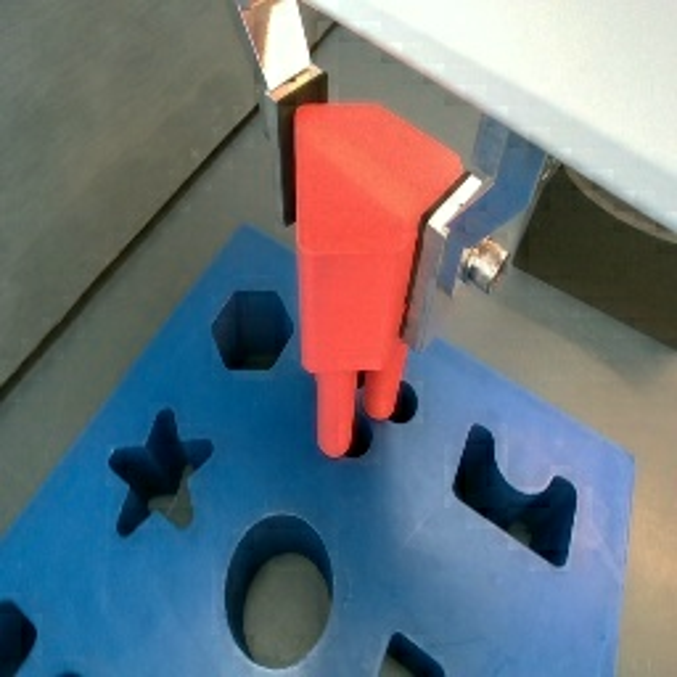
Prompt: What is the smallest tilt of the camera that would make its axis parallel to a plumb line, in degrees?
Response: 36°

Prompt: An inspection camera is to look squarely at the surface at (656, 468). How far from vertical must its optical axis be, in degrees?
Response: 0°

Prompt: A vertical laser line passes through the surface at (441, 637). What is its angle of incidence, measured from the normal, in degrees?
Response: 2°

